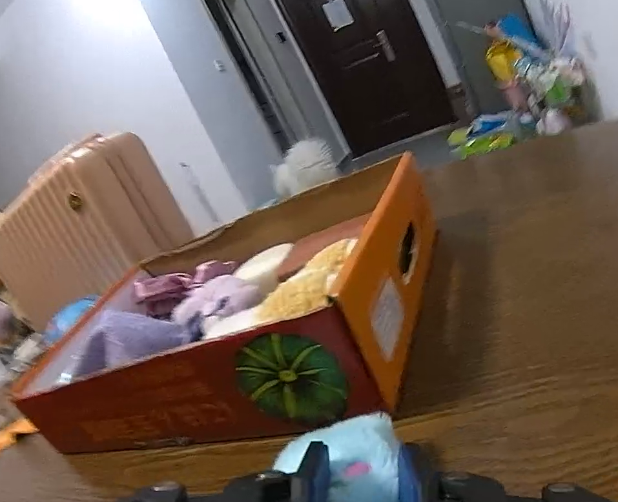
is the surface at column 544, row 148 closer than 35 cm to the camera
no
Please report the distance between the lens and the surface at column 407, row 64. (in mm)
4190 mm
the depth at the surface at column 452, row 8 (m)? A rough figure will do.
2.48 m
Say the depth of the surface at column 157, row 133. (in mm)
2792 mm
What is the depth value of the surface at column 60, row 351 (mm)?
384 mm
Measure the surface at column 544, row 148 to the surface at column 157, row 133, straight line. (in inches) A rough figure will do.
106 in
